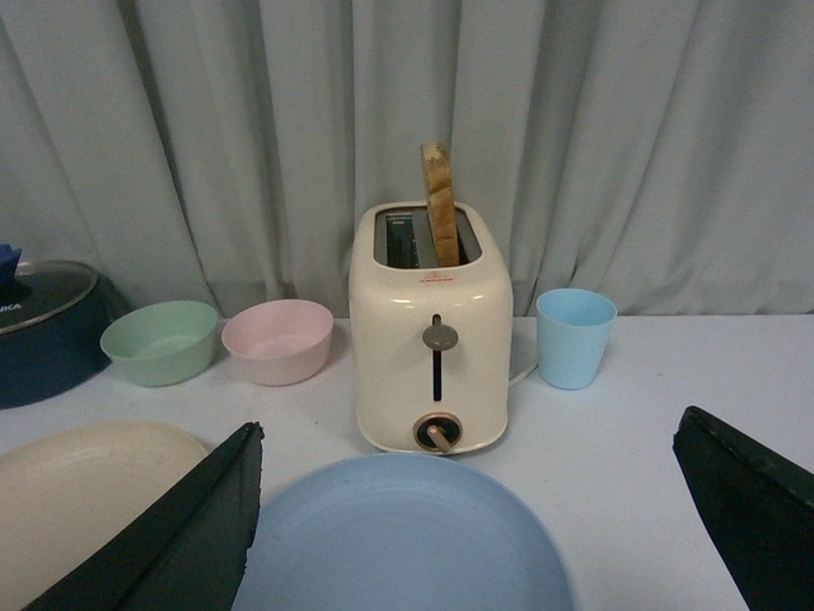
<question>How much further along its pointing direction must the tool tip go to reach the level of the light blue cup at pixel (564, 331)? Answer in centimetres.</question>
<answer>Approximately 32.3 centimetres.</answer>
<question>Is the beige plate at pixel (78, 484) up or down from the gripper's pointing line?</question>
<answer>For pointing at the beige plate at pixel (78, 484), the required vertical shift in the gripper frame is down.</answer>
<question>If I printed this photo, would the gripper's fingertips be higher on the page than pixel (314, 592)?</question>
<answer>Yes.</answer>
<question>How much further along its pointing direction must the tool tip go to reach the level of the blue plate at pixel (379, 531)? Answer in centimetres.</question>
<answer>Approximately 16.1 centimetres.</answer>
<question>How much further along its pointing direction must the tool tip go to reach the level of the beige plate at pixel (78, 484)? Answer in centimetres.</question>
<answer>Approximately 20.8 centimetres.</answer>
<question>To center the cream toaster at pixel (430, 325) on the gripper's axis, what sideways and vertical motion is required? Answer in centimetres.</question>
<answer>In the end effector's frame, pointing the fingers straight at the cream toaster at pixel (430, 325) calls for a shift of 0.7 centimetres to the right and 11.8 centimetres down.</answer>
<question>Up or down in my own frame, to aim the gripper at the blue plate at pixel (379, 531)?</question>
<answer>In the tool frame, pointing straight at the blue plate at pixel (379, 531) requires the gripper to move down.</answer>
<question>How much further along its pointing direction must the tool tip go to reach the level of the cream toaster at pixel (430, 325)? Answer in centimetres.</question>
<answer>Approximately 23.0 centimetres.</answer>
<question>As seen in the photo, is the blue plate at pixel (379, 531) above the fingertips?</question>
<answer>No.</answer>
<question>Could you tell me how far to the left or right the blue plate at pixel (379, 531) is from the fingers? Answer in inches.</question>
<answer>1.1 inches to the left to line up with the blue plate at pixel (379, 531).</answer>
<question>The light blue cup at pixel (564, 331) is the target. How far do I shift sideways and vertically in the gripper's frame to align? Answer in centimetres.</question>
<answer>The sideways and vertical offset from the gripper's axis to the light blue cup at pixel (564, 331) is 13.6 centimetres to the right and 18.2 centimetres down.</answer>
